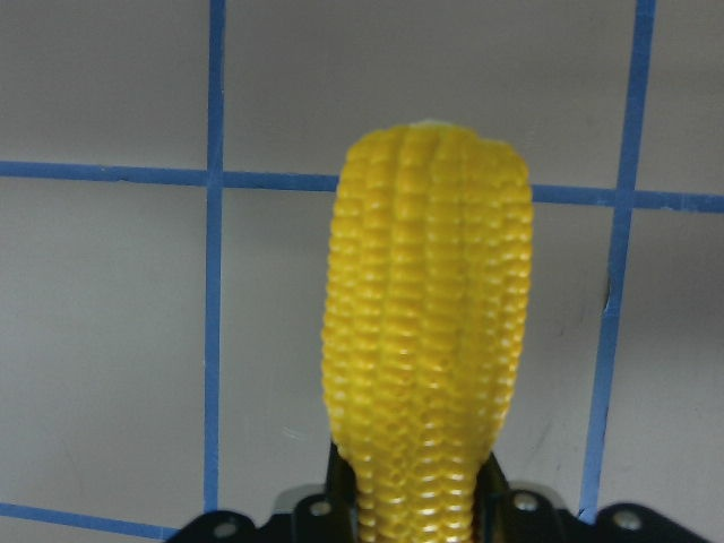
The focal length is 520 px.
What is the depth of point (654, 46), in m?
0.28
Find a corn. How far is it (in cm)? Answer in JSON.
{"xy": [428, 277], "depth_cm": 11.7}
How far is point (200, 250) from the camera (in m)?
0.33
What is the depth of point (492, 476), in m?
0.13
